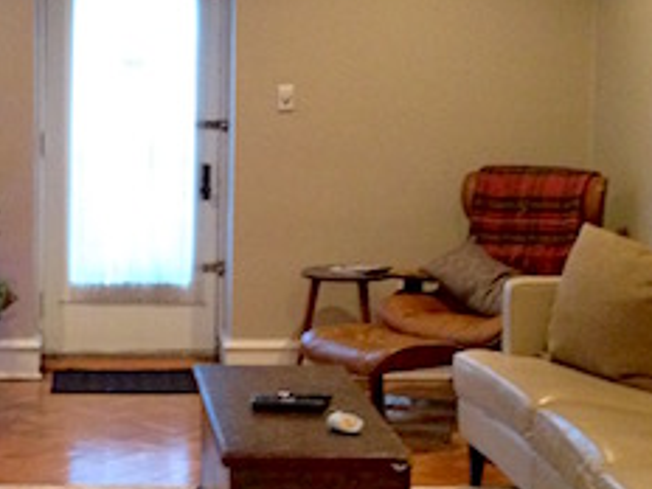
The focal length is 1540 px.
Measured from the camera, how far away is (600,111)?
691 cm

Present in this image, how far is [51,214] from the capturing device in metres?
7.02

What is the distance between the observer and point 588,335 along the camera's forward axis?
16.0 ft

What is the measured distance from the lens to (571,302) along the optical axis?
4.97 metres

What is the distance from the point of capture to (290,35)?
679cm

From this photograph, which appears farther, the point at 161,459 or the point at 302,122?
the point at 302,122

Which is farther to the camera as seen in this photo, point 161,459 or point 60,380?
point 60,380

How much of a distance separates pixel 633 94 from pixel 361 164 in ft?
3.95

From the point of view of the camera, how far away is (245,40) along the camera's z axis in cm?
676

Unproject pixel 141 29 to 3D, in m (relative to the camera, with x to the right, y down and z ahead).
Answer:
(-0.84, -0.98, 6.97)

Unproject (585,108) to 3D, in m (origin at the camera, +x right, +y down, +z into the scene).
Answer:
(1.14, -0.61, 7.01)

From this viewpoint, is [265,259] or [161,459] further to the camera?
[265,259]

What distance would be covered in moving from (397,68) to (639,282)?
229cm

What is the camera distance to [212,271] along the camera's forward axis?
716 centimetres

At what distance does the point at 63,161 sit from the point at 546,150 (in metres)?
2.17

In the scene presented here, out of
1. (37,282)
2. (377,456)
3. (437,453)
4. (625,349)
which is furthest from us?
(37,282)

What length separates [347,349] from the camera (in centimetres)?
578

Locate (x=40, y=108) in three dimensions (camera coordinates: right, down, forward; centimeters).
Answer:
(-130, -62, 694)

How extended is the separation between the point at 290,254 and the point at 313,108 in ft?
2.16

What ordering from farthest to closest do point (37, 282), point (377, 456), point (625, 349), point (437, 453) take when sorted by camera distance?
1. point (37, 282)
2. point (437, 453)
3. point (625, 349)
4. point (377, 456)

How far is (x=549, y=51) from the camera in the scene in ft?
22.8

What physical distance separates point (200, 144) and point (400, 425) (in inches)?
68.3

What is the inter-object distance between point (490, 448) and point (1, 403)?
2.30 m
